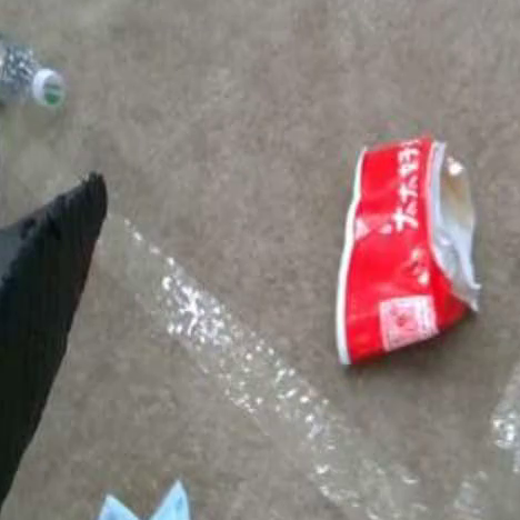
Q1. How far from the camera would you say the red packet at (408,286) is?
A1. That's 14.5 inches.

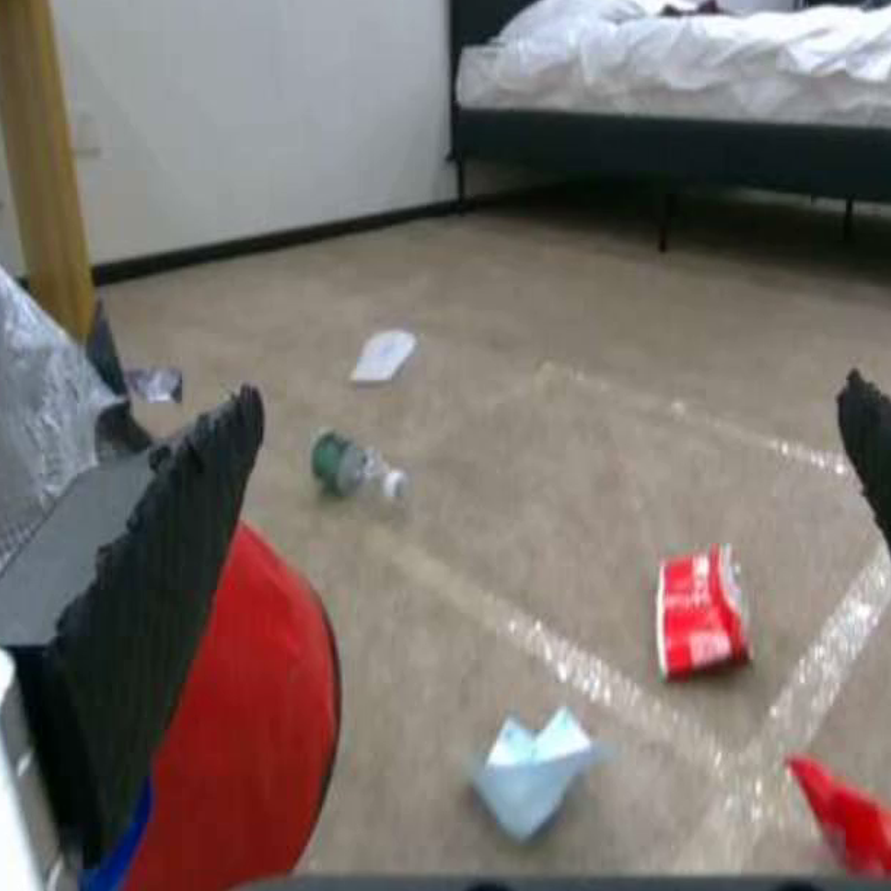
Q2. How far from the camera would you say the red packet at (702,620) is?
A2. That's 28.1 inches.

